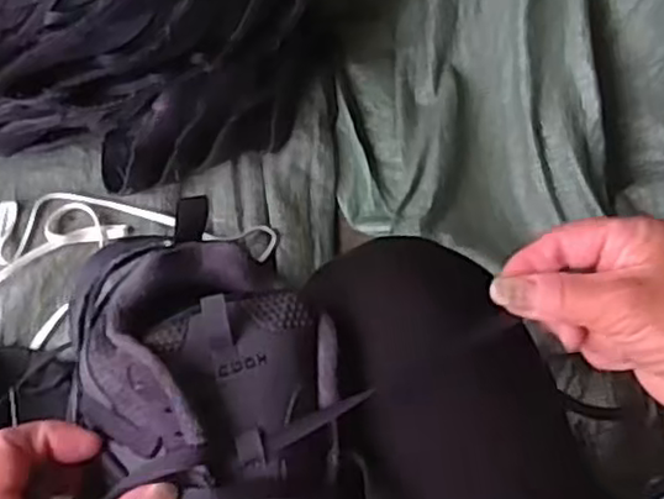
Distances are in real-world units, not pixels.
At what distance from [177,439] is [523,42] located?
588 mm

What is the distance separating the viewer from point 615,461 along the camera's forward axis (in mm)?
732

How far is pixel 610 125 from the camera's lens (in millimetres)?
857

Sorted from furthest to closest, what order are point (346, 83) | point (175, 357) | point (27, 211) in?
1. point (346, 83)
2. point (27, 211)
3. point (175, 357)

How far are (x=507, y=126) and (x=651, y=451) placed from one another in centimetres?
32.7

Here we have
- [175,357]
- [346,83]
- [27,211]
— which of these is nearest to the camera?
[175,357]

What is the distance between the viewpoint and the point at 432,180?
2.557 ft

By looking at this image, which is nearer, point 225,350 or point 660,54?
point 225,350

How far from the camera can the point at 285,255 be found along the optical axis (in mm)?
791

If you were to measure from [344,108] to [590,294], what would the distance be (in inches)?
20.91

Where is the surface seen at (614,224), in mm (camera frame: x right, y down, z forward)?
(134, -13, 374)

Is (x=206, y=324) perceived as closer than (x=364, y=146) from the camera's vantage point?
Yes

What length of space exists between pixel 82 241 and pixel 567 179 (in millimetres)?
481

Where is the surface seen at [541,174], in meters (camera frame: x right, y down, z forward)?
(0.207, -0.076, 0.770)

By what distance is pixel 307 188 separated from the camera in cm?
81.7

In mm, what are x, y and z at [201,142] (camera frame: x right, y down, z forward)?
(-129, -107, 766)

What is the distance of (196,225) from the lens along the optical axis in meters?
0.41

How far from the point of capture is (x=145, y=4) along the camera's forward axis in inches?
20.92

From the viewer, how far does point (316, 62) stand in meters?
0.83

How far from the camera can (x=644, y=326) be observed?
34.7cm

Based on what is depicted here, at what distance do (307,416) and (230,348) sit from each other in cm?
4.6

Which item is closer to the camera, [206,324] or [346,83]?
[206,324]

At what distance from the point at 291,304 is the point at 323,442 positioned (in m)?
0.06
